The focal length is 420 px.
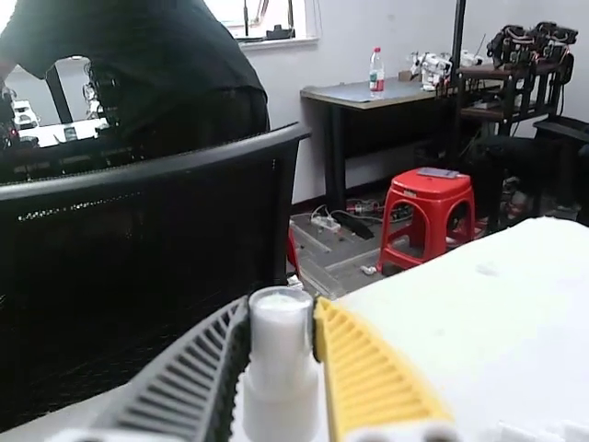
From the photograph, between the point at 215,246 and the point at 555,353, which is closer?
the point at 555,353

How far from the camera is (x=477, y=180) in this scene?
1664mm

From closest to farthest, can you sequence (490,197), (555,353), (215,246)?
(555,353), (215,246), (490,197)

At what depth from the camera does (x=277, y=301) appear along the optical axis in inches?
5.27

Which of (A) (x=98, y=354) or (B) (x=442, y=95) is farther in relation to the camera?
(B) (x=442, y=95)

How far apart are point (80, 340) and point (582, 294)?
0.520 m

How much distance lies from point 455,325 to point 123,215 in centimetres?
33.8

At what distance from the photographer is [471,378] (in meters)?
0.333

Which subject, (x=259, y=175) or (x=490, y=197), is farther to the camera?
(x=490, y=197)

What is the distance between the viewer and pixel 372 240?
1777 mm

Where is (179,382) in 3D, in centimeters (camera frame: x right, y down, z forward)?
(-2.4, 3.8, 9.6)

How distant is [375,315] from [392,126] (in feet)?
5.930

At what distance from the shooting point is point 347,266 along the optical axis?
1620mm

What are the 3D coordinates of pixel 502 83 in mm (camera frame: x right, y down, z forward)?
(857, -524, 1656)

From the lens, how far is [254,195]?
499 millimetres

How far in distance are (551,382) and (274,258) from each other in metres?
0.327

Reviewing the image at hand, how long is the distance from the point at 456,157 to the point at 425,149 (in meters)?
0.215

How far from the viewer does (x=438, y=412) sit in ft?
0.288

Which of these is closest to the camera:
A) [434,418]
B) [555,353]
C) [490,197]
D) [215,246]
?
[434,418]

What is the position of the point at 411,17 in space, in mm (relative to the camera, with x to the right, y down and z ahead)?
(643, -1012, 2136)

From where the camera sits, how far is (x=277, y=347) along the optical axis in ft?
0.431

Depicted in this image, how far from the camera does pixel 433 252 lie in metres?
1.463

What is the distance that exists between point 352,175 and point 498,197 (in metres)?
0.701
